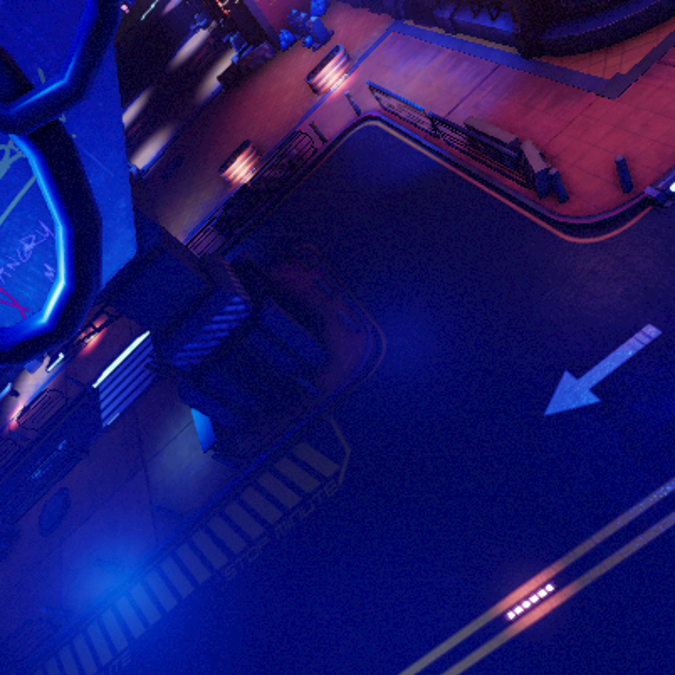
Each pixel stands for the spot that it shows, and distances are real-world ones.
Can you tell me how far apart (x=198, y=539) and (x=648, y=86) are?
18.3 m

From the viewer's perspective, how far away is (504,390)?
42.8ft

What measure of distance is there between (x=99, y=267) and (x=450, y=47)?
24.8 metres

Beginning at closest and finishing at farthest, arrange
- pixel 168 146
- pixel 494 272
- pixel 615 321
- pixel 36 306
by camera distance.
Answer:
1. pixel 36 306
2. pixel 615 321
3. pixel 494 272
4. pixel 168 146

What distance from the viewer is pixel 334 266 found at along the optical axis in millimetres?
19957

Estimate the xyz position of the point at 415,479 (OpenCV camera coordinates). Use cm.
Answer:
(194, 359, 1306)

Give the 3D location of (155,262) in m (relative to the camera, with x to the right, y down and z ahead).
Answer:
(-4.74, -1.84, 14.26)

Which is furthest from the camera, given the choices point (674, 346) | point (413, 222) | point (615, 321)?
point (413, 222)

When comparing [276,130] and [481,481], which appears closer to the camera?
[481,481]

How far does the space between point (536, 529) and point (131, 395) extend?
1867 centimetres

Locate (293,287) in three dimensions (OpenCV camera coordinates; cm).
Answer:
(-167, -171, 2044)

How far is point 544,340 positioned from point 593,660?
7.06 meters

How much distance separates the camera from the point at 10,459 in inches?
1076

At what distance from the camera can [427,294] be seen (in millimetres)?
16395

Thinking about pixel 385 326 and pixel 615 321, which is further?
pixel 385 326

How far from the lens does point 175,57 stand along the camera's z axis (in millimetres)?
50644

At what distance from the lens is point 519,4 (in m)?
18.3

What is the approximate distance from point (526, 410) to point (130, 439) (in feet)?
52.4

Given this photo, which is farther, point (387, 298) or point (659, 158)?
point (387, 298)

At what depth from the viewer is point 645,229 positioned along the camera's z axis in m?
13.3

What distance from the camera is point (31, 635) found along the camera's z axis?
18.3m

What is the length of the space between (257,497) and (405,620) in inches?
245

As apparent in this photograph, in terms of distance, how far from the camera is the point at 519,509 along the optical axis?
1118cm
